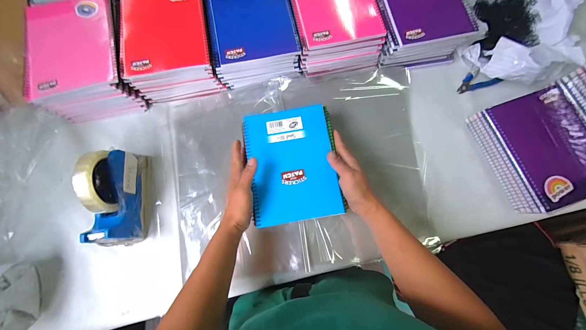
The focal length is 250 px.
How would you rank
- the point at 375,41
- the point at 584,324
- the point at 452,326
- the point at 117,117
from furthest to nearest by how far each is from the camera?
1. the point at 584,324
2. the point at 117,117
3. the point at 375,41
4. the point at 452,326

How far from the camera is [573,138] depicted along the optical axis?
1.516 feet

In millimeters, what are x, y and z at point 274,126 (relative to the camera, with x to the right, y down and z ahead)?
(-34, -69, 443)

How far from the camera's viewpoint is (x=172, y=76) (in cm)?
46.7

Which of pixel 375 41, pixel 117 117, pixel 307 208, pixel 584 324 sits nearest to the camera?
pixel 307 208

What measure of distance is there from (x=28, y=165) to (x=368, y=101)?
69.3 cm

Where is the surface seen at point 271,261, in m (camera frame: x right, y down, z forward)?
(-0.040, 0.174, 0.445)

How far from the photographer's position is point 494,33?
20.15 inches

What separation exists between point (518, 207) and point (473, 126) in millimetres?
165

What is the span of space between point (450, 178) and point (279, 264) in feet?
1.19

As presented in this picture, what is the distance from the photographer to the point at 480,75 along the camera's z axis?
514 millimetres

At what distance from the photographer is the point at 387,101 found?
513 millimetres

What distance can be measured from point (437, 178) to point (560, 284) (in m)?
0.51

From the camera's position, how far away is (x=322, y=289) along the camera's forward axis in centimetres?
38.4

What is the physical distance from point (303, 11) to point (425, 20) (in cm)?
22.6

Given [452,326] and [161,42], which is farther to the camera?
[161,42]

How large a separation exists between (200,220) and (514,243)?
0.80 metres

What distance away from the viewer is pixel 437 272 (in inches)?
12.09

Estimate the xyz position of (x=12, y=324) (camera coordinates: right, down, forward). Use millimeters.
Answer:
(-430, 244, 378)

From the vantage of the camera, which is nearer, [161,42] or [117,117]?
[161,42]

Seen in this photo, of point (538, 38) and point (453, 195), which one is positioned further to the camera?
point (538, 38)

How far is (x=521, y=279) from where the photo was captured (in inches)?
25.36

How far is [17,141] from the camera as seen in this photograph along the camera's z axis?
0.48 meters
